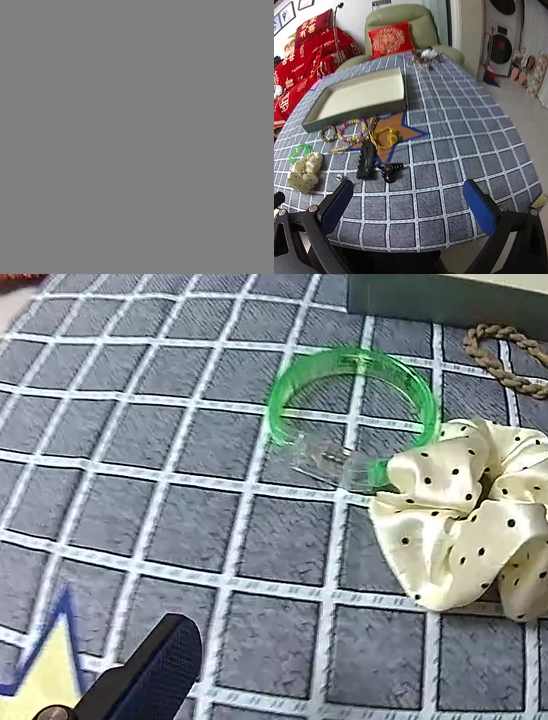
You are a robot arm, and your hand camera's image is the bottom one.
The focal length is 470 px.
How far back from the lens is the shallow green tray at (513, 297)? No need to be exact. approximately 215 mm
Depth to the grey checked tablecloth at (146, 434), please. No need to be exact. approximately 219 mm
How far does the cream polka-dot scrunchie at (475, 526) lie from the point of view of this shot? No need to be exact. approximately 136 mm
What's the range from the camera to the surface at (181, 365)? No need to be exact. approximately 243 mm
